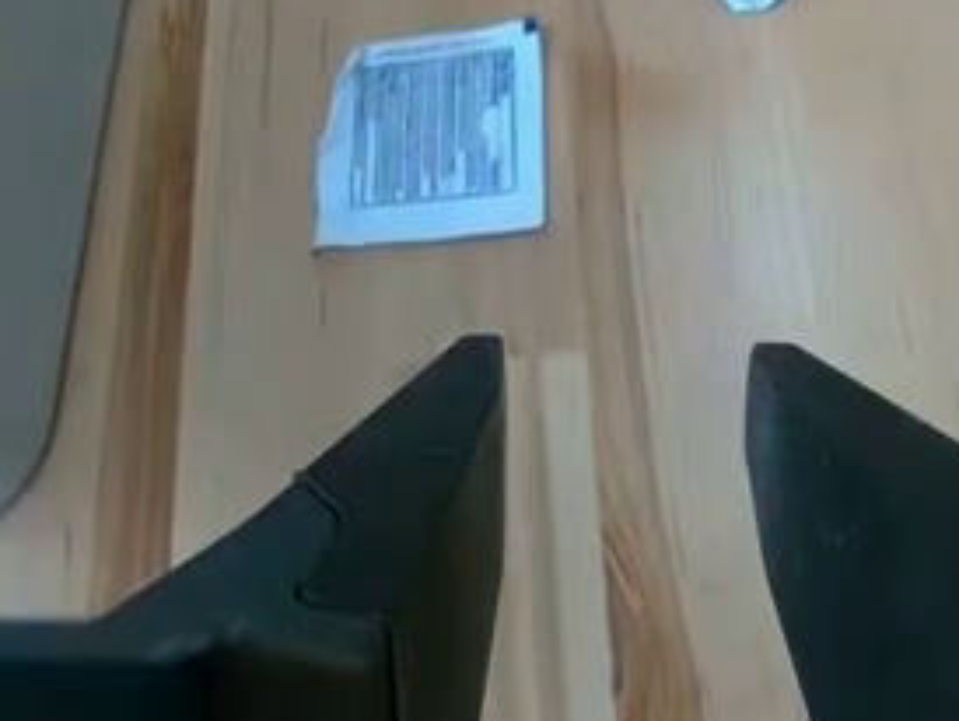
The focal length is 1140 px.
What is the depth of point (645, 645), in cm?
19.7
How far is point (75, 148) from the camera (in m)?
0.257
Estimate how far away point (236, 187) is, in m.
0.256
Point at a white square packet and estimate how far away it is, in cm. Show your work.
Location: (435, 138)
Edges: (320, 140), (544, 126)
Size in the image = √((544 − 320)² + (140 − 126)²) = 224 px
Actual size ≈ 5.1 cm
Distance from the camera = focal length × actual size ÷ size in the image = 1140 × 5.1 ÷ 224 = 26.0 cm
